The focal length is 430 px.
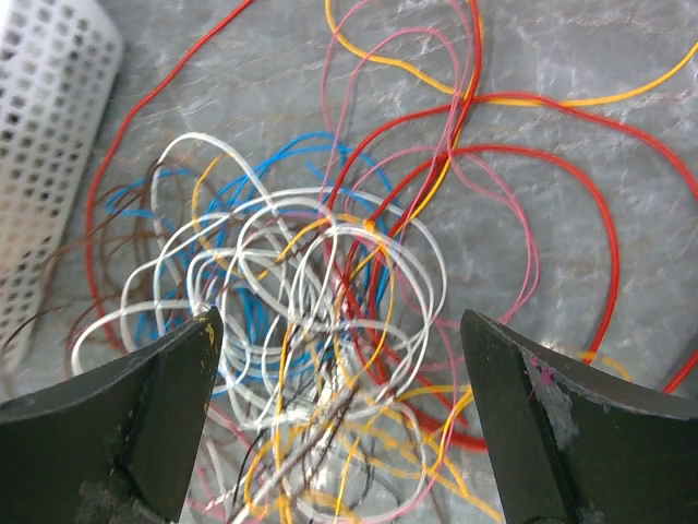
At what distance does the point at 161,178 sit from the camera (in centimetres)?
30.5

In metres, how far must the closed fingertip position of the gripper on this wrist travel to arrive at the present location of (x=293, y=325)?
0.106

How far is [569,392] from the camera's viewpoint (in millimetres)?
80

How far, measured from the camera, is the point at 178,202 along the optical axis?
298 millimetres

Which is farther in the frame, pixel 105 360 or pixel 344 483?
pixel 105 360

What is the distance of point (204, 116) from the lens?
29.7cm

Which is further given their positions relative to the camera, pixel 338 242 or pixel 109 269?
pixel 109 269

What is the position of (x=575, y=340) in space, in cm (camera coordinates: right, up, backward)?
(11.5, -3.9, -21.4)

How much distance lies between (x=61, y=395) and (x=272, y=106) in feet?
0.782

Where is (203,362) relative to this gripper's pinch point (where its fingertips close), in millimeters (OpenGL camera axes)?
(-42, -10, 19)

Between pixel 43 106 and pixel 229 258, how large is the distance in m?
0.149

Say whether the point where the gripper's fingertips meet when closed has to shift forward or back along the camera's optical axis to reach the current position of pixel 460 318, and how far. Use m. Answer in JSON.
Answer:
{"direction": "forward", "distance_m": 0.083}

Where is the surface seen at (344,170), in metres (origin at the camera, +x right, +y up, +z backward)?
(-0.002, 0.054, -0.249)

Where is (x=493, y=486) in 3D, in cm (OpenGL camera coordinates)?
(7.6, -11.6, -22.0)

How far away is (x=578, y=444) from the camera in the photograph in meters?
0.077

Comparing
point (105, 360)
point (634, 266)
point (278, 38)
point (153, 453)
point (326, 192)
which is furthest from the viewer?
point (105, 360)

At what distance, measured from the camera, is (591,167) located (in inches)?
8.57

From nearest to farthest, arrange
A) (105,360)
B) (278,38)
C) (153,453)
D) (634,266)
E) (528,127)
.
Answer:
(153,453), (634,266), (528,127), (278,38), (105,360)

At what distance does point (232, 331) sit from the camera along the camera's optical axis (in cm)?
27.4

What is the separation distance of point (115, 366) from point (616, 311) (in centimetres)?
21.8

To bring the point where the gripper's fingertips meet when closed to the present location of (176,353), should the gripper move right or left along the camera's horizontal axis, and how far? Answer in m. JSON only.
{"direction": "left", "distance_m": 0.042}

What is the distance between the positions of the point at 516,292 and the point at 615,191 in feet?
0.230

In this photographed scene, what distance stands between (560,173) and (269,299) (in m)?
0.177

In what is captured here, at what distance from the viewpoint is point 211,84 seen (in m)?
0.298

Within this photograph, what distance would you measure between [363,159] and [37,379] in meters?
0.300

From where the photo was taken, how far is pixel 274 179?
275mm
